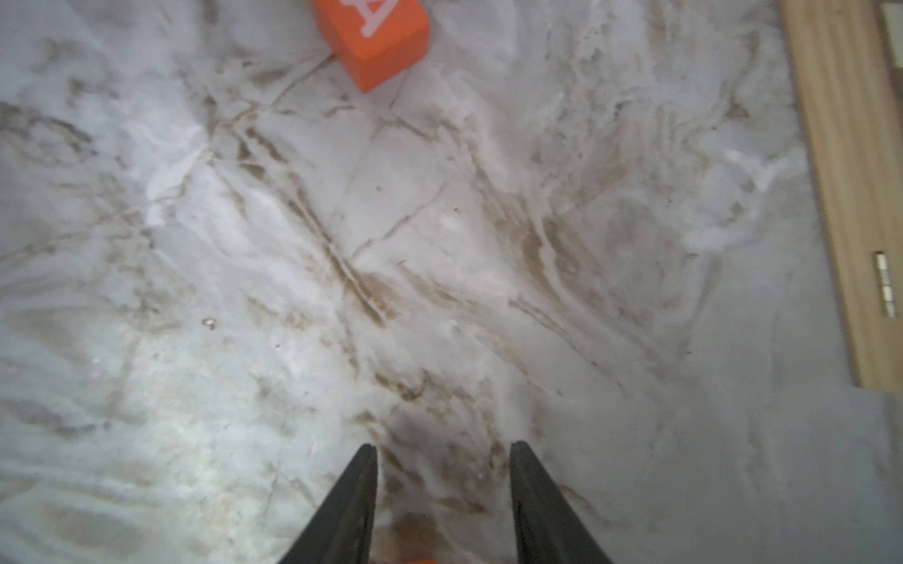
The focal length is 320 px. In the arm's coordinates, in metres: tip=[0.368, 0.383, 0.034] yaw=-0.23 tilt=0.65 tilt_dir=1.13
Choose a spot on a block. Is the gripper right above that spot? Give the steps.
Block: at (376, 38)
Spot straight below the gripper: (439, 445)
Gap right in the picture ≈ -0.026 m
Gap up in the picture ≈ 0.127 m
Picture right, in the arm's axes = (cos(yaw), sin(yaw)) = (cos(-0.23), sin(-0.23)) = (0.974, -0.228)
Picture up, in the arm's axes = (-sin(yaw), cos(yaw)) = (0.228, 0.974)
Move = gap right × picture right + gap up × picture up = -0.026 × (0.974, -0.228) + 0.127 × (0.228, 0.974) = (0.004, 0.130) m
New position = tip + move = (0.368, 0.383) + (0.004, 0.130) = (0.372, 0.513) m
Distance to move = √(0.004² + 0.130²) = 0.130 m
Lined up (within 0.02 m)? 0.130 ≥ 0.02, so no
